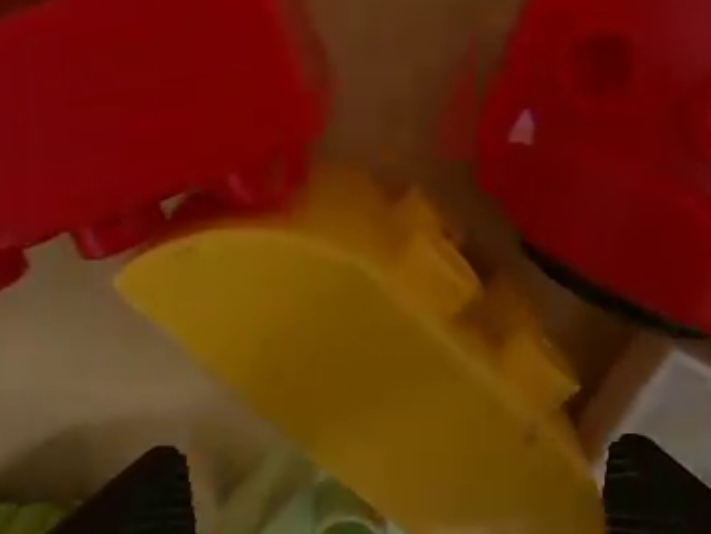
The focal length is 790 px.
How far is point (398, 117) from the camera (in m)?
0.102
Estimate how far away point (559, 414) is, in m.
0.087
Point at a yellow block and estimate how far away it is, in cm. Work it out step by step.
Location: (380, 394)
Opposite edges: (326, 470), (485, 286)
Size in pixels = sqrt((485 - 326)^2 + (470 - 286)^2) = 243 px
Physical size ≈ 2.6 cm
Depth = focal length * physical size / size in pixels = 790 * 2.6 / 243 = 8.5 cm
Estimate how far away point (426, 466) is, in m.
0.082
